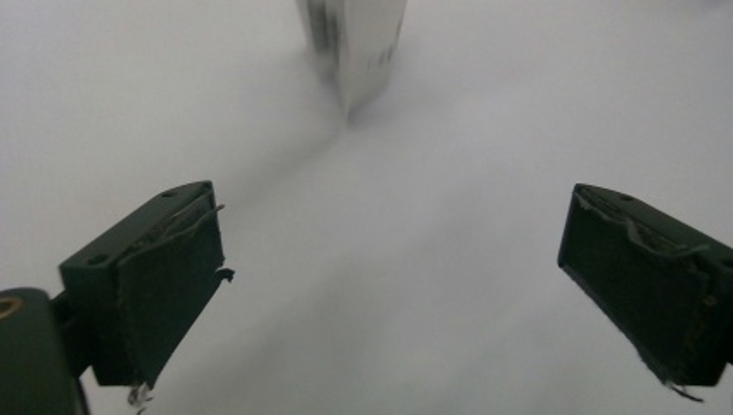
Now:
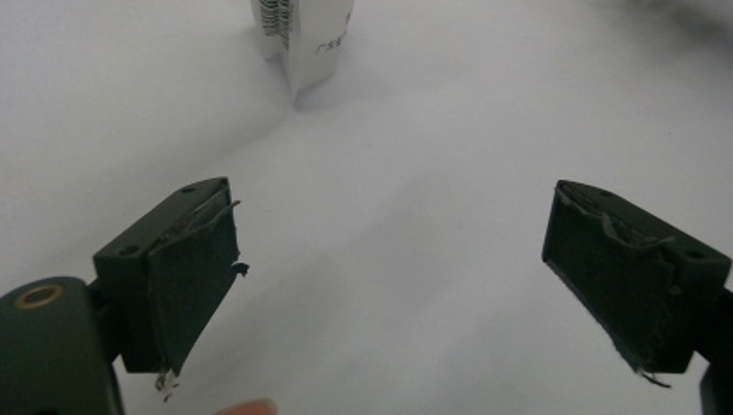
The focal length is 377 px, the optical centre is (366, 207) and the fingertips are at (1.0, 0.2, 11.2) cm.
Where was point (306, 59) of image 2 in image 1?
[356, 71]
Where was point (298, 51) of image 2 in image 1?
[347, 64]
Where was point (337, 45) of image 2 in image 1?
[390, 57]
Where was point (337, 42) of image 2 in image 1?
[389, 53]
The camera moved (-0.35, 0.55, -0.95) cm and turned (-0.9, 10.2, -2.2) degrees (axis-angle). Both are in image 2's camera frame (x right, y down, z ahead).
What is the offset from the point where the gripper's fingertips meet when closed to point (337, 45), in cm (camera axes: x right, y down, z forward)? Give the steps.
In image 1: (390, 57)
Lens distortion: small
With the camera's turn undone = (390, 57) rotated by (0.9, -10.2, 2.2) degrees = (329, 49)
Disparity in x = 329 - 337 = -8 px, too small to triangulate
Depth: about 18.7 cm
Right of the camera = (x - centre x) * depth / focal length = (337 - 366) * 18.7 / 377 = -1.4 cm
Down from the camera = (y - centre y) * depth / focal length = (45 - 207) * 18.7 / 377 = -8.0 cm
Offset = (right, down, depth) - fingertips = (-1.4, -8.0, 18.7) - (1.0, 0.2, 11.2) = (-2.4, -8.2, 7.5) cm
Between the fingers? no
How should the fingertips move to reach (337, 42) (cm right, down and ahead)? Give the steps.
In image 1: (389, 53)
Lens distortion: small
With the camera's turn undone = (389, 53) rotated by (0.9, -10.2, 2.2) degrees = (328, 45)
Disparity in x = 328 - 337 = -9 px, too small to triangulate
Depth: about 18.4 cm
Right of the camera = (x - centre x) * depth / focal length = (337 - 366) * 18.4 / 377 = -1.4 cm
Down from the camera = (y - centre y) * depth / focal length = (42 - 207) * 18.4 / 377 = -8.1 cm
Offset = (right, down, depth) - fingertips = (-1.4, -8.1, 18.4) - (1.0, 0.2, 11.2) = (-2.4, -8.3, 7.2) cm
Between the fingers? no
